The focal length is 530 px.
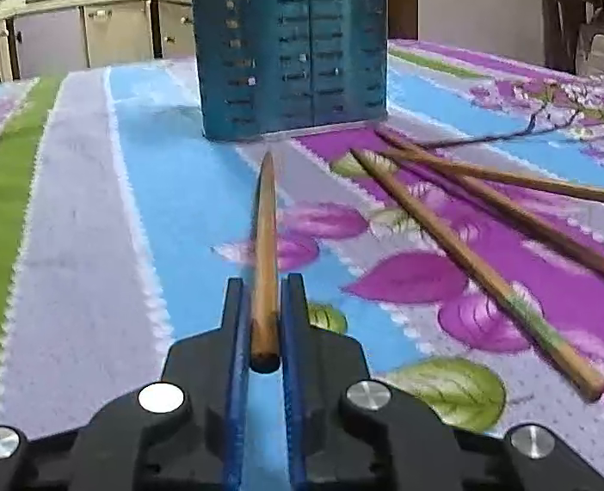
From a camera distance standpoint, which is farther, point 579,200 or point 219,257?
point 579,200

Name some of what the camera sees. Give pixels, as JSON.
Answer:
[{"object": "single chopstick", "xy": [264, 237]}]

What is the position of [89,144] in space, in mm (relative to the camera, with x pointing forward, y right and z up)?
(366, -158, 73)

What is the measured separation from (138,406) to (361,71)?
341mm

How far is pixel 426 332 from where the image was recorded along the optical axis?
0.177 m

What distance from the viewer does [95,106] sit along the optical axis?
468 mm

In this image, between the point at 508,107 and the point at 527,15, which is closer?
the point at 508,107

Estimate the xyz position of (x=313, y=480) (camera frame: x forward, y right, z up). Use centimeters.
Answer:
(7.0, 0.2, -3.3)

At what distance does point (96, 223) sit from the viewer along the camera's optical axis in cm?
25.2

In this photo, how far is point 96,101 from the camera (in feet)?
1.624

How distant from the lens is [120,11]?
103.50 inches

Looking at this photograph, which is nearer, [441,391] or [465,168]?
[441,391]

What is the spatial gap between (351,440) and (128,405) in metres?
0.034

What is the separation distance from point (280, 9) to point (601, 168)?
237 millimetres

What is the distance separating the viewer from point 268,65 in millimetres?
344

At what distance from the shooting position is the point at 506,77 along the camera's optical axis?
55.2cm

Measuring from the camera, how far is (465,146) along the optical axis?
34.1cm

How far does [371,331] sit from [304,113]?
0.753 ft
